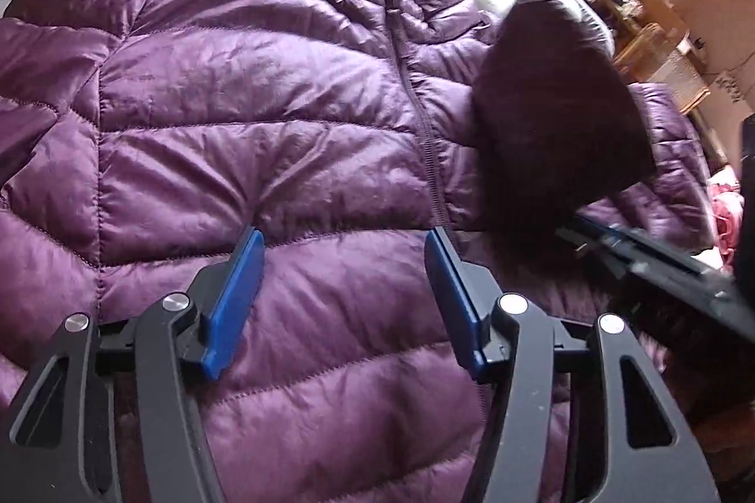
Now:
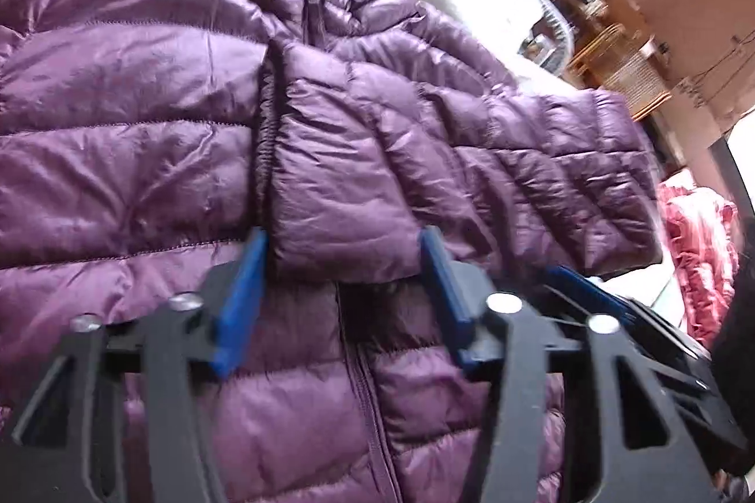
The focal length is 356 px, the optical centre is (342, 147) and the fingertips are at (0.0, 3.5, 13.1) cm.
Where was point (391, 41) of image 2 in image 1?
[464, 47]
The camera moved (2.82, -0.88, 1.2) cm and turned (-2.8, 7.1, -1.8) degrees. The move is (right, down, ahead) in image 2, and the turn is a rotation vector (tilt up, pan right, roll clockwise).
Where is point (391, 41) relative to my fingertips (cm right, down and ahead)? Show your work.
Same point in image 1: (464, 47)
Lens distortion: too large to triangulate
Depth ≈ 23.8 cm
Right of the camera ≈ 3.4 cm
Down from the camera ≈ -7.4 cm
Offset = (right, down, depth) − fingertips = (3.4, -7.4, 23.8) − (0.0, 3.5, 13.1) = (3.4, -10.9, 10.7) cm
Would closing now pinch that exact spot? no
